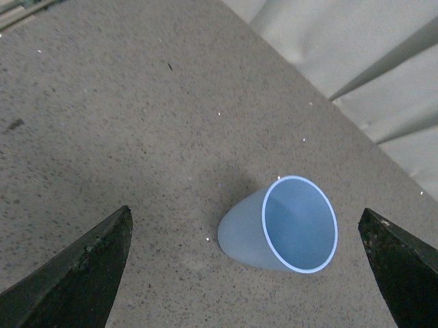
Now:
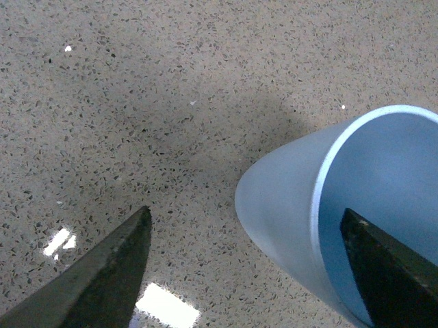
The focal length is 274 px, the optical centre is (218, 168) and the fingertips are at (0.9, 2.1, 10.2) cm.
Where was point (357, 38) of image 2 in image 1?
[283, 136]
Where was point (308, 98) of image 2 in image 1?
[257, 173]
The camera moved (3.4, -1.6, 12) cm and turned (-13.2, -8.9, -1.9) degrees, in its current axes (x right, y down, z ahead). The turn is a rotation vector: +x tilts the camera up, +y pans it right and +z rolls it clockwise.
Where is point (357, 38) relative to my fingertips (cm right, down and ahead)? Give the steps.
In image 1: (283, 136)
Lens distortion: small
Without the rotation = (283, 136) rotated by (13.2, 8.9, 1.9) degrees = (338, 69)
Shift in y = 69 − 38 = 31 px
Pixels from centre = 69 − 168 = -99 px
Depth = (focal length × move down − pixels from centre × move ahead) / shift = (274 × (-1.6) − (-99) × 12) / 31 = (-438.4 − (-1188)) / 31 = 749.6 / 31 = 24.2 cm
Right of the camera ≈ 12.4 cm
Down from the camera ≈ -11.6 cm
From the fingertips = (right, down, depth) − fingertips = (12.4, -11.6, 24.2) − (0.9, 2.1, 10.2) = (11.5, -13.7, 14.0) cm
Between the fingers? no
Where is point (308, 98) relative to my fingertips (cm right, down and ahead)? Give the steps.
In image 1: (257, 173)
Lens distortion: small
Without the rotation = (257, 173) rotated by (13.2, 8.9, 1.9) degrees = (304, 110)
Shift in y = 110 − 98 = 12 px
Pixels from centre = 110 − 168 = -58 px
Depth = (focal length × move down − pixels from centre × move ahead) / shift = (274 × (-1.6) − (-58) × 12) / 12 = (-438.4 − (-696)) / 12 = 257.6 / 12 = 21.5 cm
Right of the camera = (x − centre x) × depth / focal length = (308 − 218) × 21.5 / 274 = 7.1 cm
Down from the camera = (y − centre y) × depth / focal length = (98 − 168) × 21.5 / 274 = -5.5 cm
From the fingertips = (right, down, depth) − fingertips = (7.1, -5.5, 21.5) − (0.9, 2.1, 10.2) = (6.2, -7.6, 11.3) cm
Between the fingers? no
